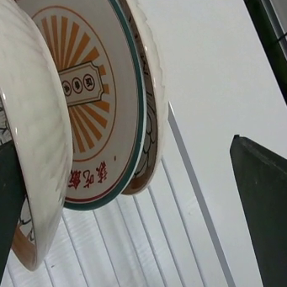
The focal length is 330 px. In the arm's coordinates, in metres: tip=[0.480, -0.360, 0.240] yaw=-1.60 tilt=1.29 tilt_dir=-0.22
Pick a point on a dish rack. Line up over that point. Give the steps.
Dish rack: at (126, 258)
Going straight down, the gripper lands at: (11, 188)
Offset right in the image ≈ 0.133 m
Offset up in the image ≈ -0.070 m
Image right, in the arm's axes = (cos(yaw), sin(yaw)) = (cos(-1.60), sin(-1.60)) = (-0.029, -1.000)
Image up, in the arm's axes = (-sin(yaw), cos(yaw)) = (1.000, -0.029)
Move = offset right × image right + offset up × image up = 0.133 × (-0.029, -1.000) + (-0.070) × (1.000, -0.029) = (-0.074, -0.131) m
New position = tip + move = (0.480, -0.360) + (-0.074, -0.131) = (0.406, -0.491) m
Distance to move = √((-0.074)² + (-0.131)²) = 0.150 m
Lined up already (within 0.02 m)? 0.150 ≥ 0.02, so no
